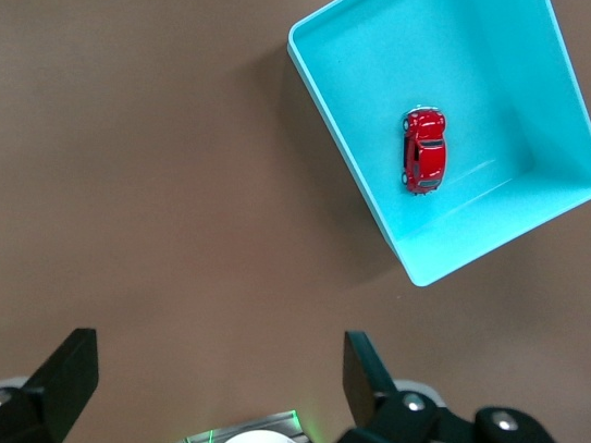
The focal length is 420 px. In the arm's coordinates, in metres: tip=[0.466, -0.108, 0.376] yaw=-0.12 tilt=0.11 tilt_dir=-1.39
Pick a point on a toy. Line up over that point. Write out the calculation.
Toy: at (425, 121)
Going straight down, the gripper lands at: (230, 169)
Error right in the image ~ 0.235 m
Error up in the image ~ 0.060 m
Image right, in the arm's axes = (cos(yaw), sin(yaw)) = (cos(-0.12), sin(-0.12)) = (0.993, -0.120)
Image up, in the arm's axes = (-sin(yaw), cos(yaw)) = (0.120, 0.993)
Move = error right * image right + error up * image up = 0.235 * (0.993, -0.120) + 0.060 * (0.120, 0.993) = (0.241, 0.031) m
New position = tip + move = (0.466, -0.108) + (0.241, 0.031) = (0.707, -0.077) m
Length of the move = sqrt(0.241**2 + 0.031**2) = 0.243 m
Lined up before moving (within 0.02 m)? 0.243 >= 0.02, so no
